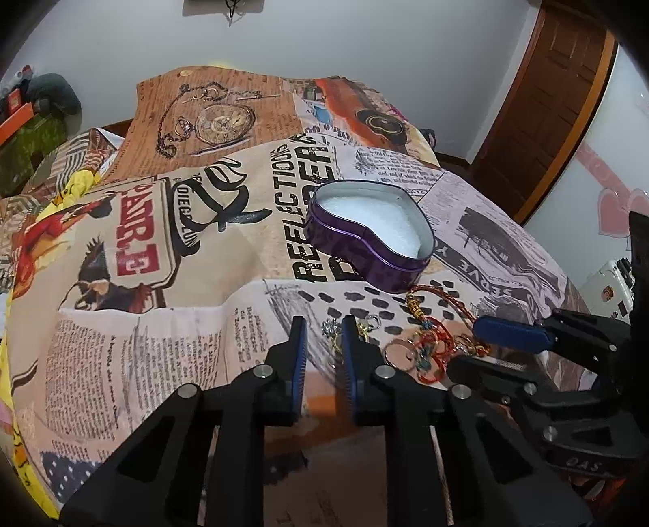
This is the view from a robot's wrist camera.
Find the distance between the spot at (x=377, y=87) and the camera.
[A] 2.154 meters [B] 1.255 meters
B
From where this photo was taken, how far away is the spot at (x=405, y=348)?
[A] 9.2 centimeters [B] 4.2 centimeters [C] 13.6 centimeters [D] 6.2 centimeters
C
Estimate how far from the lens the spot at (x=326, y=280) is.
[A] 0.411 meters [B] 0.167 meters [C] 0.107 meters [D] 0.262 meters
B
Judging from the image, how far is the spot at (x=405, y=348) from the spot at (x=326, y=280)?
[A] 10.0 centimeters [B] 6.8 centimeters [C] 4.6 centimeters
B
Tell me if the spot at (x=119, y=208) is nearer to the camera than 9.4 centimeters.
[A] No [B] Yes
A
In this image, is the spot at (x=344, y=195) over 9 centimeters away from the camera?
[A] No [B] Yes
B
